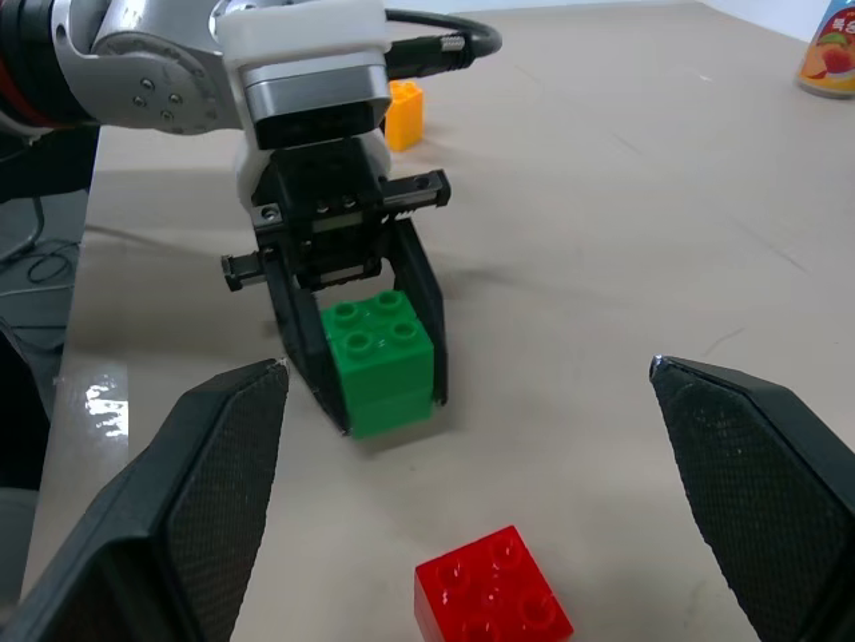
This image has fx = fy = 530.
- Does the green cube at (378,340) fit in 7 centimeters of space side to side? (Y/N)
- Y
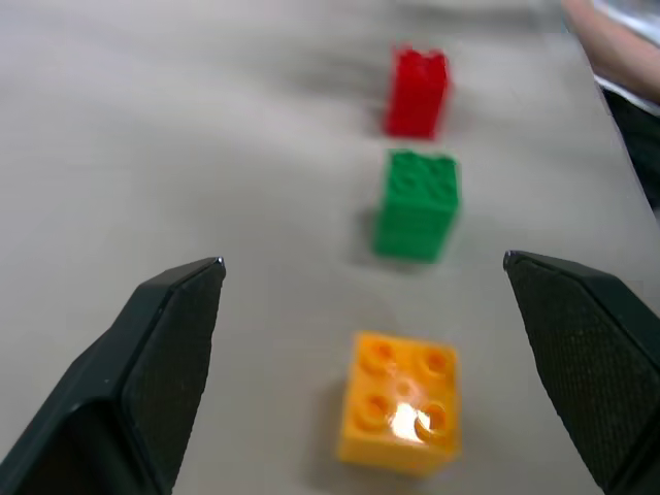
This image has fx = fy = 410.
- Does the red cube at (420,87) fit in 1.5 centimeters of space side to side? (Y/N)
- N
